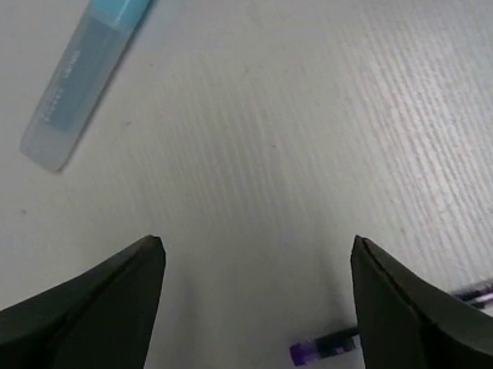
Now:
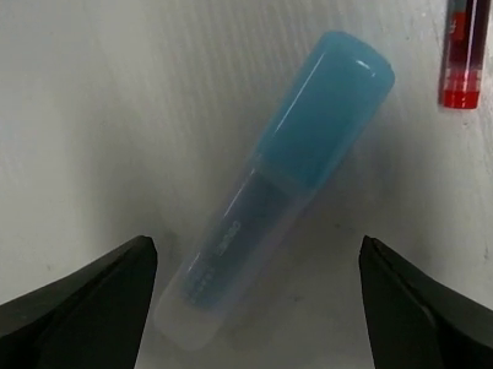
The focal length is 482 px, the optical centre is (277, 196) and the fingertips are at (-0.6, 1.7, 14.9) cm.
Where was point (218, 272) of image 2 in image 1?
[66, 92]
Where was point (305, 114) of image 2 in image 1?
out of view
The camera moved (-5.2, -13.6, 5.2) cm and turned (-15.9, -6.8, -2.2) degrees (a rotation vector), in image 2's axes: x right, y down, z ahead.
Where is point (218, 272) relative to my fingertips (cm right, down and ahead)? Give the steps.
In image 1: (66, 92)
Lens distortion: small
With the camera's turn undone = (66, 92) rotated by (15.9, 6.8, 2.2) degrees = (120, -60)
Disparity in y = -60 − 272 = -332 px
Pixels from centre = -60 − 196 = -256 px
Depth = (focal length × move down − pixels from centre × move ahead) ÷ disparity = (482 × (-13.6) − (-256) × 5.2) ÷ (-332) = (-6555.2 − (-1331.2)) ÷ (-332) = -5224 ÷ (-332) = 15.7 cm
Right of the camera = (x − centre x) × depth ÷ focal length = (218 − 277) × 15.7 ÷ 482 = -1.9 cm
Down from the camera = (y − centre y) × depth ÷ focal length = (272 − 196) × 15.7 ÷ 482 = 2.5 cm
From the fingertips = (right, down, depth) − fingertips = (-1.9, 2.5, 15.7) − (-0.6, 1.7, 14.9) = (-1.3, 0.8, 0.8) cm
Would the fingertips close on that exact spot? maybe
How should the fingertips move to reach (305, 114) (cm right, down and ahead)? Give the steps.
In image 1: out of view, so can't triangulate
Depth by eye ≈ 13.5 cm
Right of the camera = (x − centre x) × depth ÷ focal length = (305 − 277) × 13.5 ÷ 482 = 0.8 cm
Down from the camera = (y − centre y) × depth ÷ focal length = (114 − 196) × 13.5 ÷ 482 = -2.3 cm
From the fingertips = (right, down, depth) − fingertips = (0.8, -2.3, 13.5) − (-0.6, 1.7, 14.9) = (1.4, -4.0, -1.4) cm
Would the fingertips close on that exact spot? no
